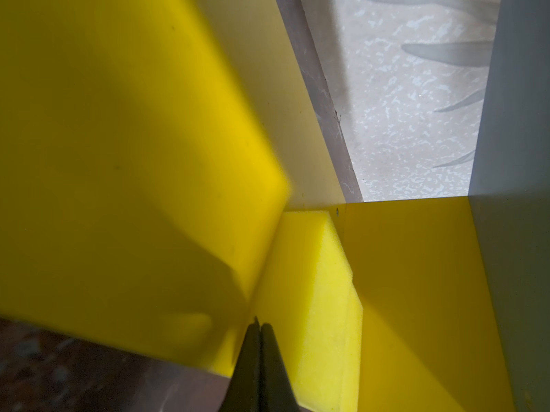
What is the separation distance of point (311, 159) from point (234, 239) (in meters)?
0.121

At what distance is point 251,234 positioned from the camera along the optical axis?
121 mm

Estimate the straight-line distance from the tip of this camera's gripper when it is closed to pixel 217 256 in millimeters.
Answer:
35

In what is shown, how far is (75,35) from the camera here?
57mm

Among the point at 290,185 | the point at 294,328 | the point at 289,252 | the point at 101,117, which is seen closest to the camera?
the point at 101,117

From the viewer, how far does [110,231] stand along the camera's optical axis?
62 mm

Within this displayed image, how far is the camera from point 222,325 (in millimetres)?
99

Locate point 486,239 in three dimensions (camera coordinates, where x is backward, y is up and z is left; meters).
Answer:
(-0.202, -0.026, -0.172)

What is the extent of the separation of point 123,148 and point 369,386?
23.4 cm

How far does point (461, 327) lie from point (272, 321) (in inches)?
6.72

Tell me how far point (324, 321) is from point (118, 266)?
103mm

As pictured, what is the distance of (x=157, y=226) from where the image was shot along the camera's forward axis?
75mm

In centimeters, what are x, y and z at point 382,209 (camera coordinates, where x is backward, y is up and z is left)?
(-27.8, -0.4, -12.3)

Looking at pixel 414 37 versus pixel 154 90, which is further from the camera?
pixel 414 37

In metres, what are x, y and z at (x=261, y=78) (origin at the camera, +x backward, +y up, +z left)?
(-0.138, 0.071, 0.009)

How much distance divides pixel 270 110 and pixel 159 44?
77mm

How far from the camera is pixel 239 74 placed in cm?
11.9

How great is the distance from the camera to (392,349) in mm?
202

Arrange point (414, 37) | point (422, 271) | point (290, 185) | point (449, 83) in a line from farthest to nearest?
1. point (449, 83)
2. point (414, 37)
3. point (422, 271)
4. point (290, 185)

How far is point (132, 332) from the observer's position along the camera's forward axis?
0.066 meters

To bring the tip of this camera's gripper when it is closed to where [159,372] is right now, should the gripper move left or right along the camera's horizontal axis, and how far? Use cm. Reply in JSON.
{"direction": "left", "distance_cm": 3.7}

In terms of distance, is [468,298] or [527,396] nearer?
[527,396]

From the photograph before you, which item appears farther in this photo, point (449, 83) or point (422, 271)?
point (449, 83)

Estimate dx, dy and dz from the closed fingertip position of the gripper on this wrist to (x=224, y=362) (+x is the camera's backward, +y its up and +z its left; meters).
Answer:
(-0.005, -0.013, 0.015)

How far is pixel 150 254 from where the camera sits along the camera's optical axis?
2.85 inches

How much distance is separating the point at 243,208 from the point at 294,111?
0.097 m

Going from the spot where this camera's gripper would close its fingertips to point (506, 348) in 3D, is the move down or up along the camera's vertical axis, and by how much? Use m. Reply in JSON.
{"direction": "down", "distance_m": 0.041}
